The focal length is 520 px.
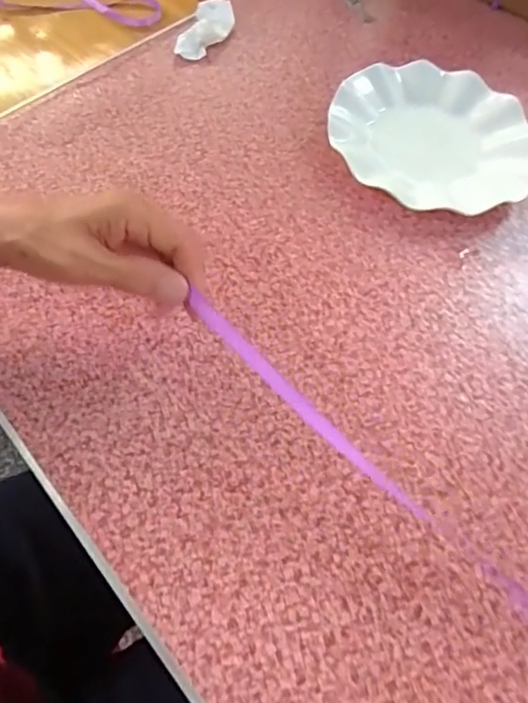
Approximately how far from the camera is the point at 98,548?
0.33 m

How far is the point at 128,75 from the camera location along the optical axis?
479 millimetres

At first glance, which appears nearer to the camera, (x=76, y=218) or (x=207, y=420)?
(x=76, y=218)

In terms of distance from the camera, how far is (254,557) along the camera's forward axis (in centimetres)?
33.8

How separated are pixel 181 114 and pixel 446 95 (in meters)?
0.26

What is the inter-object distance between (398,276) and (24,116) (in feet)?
1.24

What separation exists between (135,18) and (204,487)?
542mm

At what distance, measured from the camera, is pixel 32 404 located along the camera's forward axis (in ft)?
1.16

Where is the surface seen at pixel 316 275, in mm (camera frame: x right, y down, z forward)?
(40, -67, 409)

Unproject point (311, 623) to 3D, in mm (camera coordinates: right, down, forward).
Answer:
(23, 135, 329)

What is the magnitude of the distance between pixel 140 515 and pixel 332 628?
120 millimetres

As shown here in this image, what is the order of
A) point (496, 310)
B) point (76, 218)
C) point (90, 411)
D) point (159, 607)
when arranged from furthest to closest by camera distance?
point (496, 310) → point (90, 411) → point (159, 607) → point (76, 218)

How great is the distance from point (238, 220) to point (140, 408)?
0.556 feet

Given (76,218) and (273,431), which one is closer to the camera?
(76,218)

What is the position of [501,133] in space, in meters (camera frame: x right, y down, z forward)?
(0.219, -0.207, 0.457)

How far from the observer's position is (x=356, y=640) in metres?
0.33

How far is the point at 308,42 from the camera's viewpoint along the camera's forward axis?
1.667 feet

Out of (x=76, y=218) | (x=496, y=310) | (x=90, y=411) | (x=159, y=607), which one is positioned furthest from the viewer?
(x=496, y=310)

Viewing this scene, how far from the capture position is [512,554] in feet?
1.15

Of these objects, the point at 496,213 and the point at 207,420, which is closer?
the point at 207,420

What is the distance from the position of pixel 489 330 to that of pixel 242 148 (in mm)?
255

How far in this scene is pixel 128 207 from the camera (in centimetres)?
28.9

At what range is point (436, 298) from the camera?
0.41 meters
